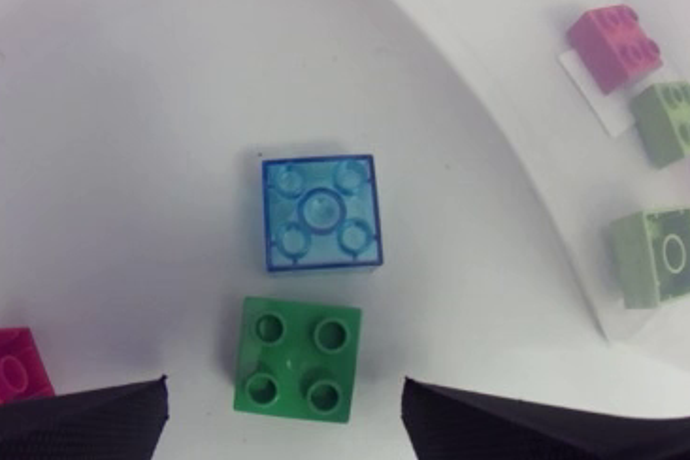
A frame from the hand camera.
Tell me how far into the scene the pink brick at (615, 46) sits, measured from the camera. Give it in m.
Depth: 0.111 m.
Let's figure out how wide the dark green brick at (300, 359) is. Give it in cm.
Close to 3.1 cm.
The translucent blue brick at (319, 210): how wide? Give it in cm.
Maybe 3.1 cm.
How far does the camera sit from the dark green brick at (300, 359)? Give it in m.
About 0.111 m.
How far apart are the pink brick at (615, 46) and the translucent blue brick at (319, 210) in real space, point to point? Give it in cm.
The distance is about 13.8 cm.
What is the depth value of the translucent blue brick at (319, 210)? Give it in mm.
It's about 115 mm away.
